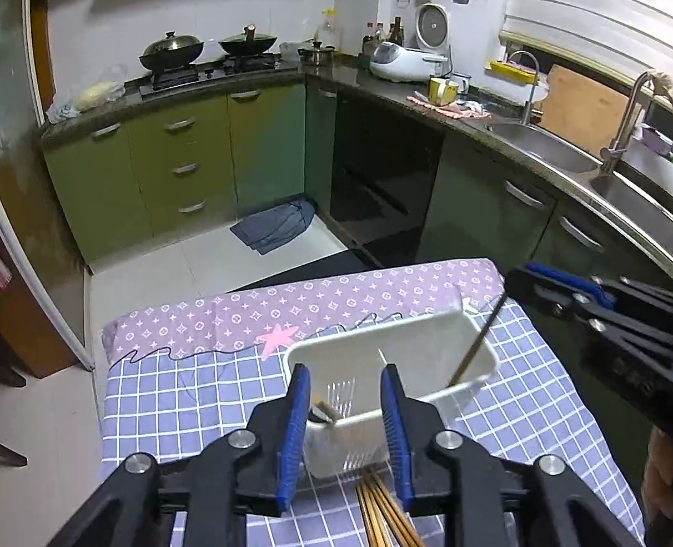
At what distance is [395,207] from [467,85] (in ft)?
2.306

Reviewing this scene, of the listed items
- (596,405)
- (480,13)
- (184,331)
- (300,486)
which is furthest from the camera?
(480,13)

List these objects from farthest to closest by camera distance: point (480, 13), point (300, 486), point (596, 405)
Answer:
point (480, 13) > point (596, 405) > point (300, 486)

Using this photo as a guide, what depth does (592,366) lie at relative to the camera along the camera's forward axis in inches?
3.75

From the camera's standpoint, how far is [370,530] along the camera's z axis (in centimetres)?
25.5

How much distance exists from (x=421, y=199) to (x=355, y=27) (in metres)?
1.363

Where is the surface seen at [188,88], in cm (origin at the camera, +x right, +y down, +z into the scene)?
(-65.5, -82.5, 125.3)

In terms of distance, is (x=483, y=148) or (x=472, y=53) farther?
(x=472, y=53)

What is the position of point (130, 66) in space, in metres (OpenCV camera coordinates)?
(-1.129, -1.150, 1.364)

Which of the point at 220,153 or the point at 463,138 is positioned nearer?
the point at 463,138

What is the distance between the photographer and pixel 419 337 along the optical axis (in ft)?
0.848

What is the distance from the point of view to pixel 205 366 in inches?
15.16

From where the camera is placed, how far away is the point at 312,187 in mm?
1886

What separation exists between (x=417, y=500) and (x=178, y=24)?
214.3cm

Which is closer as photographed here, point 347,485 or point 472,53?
point 347,485

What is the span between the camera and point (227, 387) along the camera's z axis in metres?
0.367

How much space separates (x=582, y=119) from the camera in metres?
0.930

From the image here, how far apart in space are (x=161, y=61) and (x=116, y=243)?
0.933 m

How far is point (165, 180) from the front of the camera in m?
1.457

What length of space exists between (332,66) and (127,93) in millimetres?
1082

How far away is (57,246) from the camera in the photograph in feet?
3.661

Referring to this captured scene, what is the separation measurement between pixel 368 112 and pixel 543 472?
133.7 cm

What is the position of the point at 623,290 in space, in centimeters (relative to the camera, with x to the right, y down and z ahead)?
(15.9, 0.7, 14.0)
